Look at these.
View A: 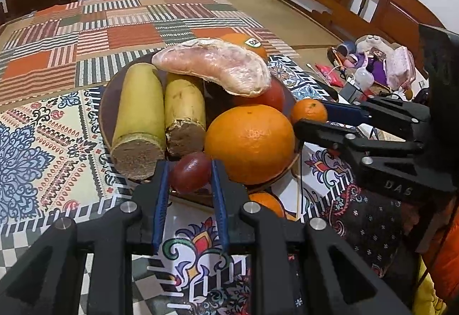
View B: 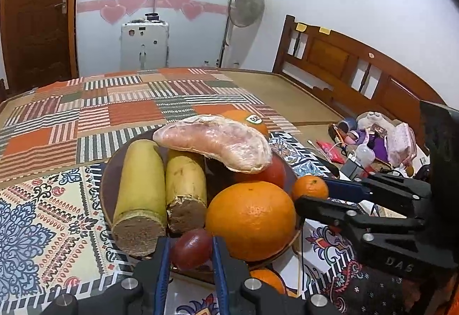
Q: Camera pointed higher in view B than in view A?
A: Yes.
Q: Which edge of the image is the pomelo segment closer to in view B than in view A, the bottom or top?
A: Bottom.
